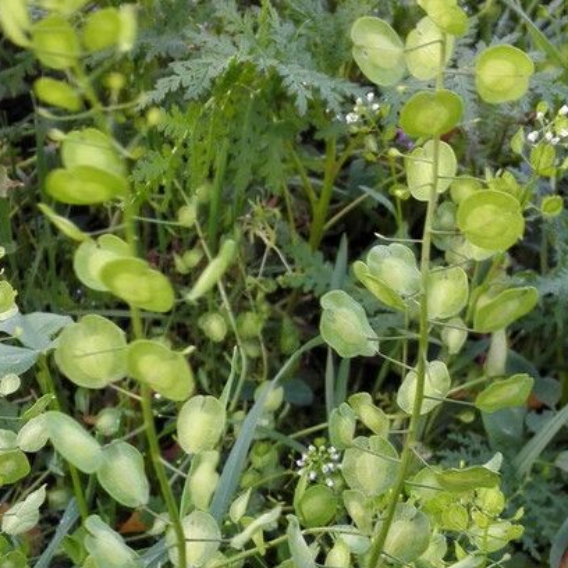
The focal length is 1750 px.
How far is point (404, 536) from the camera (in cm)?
31.6
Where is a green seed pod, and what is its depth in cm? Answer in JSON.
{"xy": [213, 270], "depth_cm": 25.6}
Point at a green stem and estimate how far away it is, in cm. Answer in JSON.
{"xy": [323, 195], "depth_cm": 50.8}
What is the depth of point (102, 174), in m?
0.255
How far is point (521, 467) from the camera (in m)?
0.468
